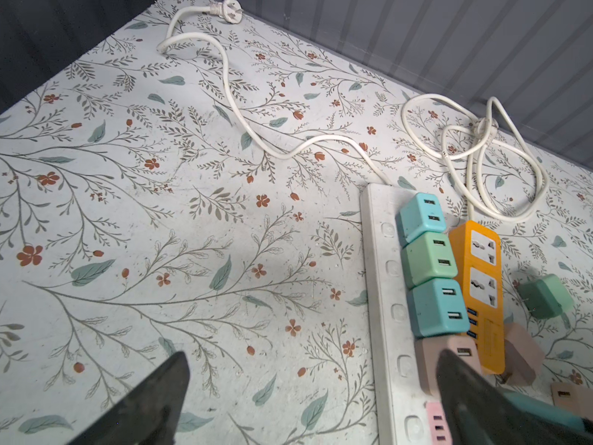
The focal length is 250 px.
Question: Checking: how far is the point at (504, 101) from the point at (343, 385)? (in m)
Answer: 0.562 metres

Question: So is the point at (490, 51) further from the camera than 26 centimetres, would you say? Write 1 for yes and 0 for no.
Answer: 1

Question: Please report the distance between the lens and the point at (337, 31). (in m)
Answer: 0.468 metres

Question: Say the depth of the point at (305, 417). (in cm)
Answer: 21.3 centimetres

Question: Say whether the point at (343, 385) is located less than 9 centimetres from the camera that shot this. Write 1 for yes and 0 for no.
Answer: 0

